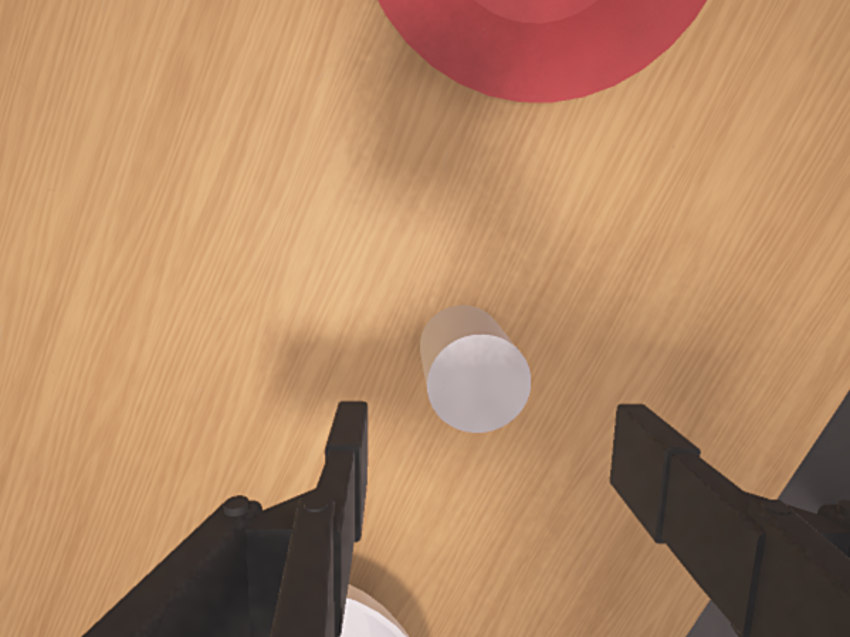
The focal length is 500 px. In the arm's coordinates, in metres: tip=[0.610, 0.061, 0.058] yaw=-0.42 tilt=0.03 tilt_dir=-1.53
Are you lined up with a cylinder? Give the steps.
Cylinder: pixel (473, 370)
Spot straight below the gripper: (472, 397)
Error right in the picture: about 0.000 m
Error up in the picture: about 0.010 m
Picture right, in the arm's axes = (cos(yaw), sin(yaw)) = (cos(-0.42), sin(-0.42)) = (0.913, -0.408)
Picture up, in the arm's axes = (-sin(yaw), cos(yaw)) = (0.408, 0.913)
Move = error right * picture right + error up * picture up = 0.000 * (0.913, -0.408) + 0.010 * (0.408, 0.913) = (0.004, 0.009) m
Target = tip + move = (0.610, 0.061) + (0.004, 0.009) = (0.614, 0.070) m
Length of the move = sqrt(0.004^2 + 0.009^2) = 0.010 m
Lined up (within 0.02 m)? 0.010 < 0.02, so yes
